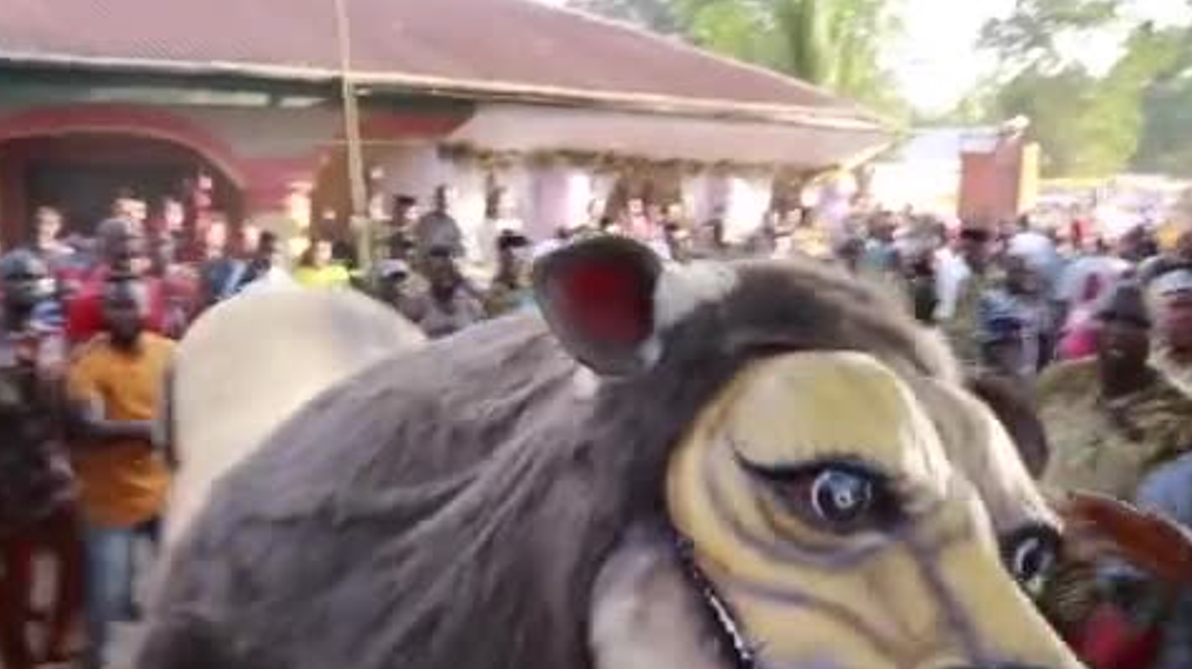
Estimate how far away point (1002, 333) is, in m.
6.95
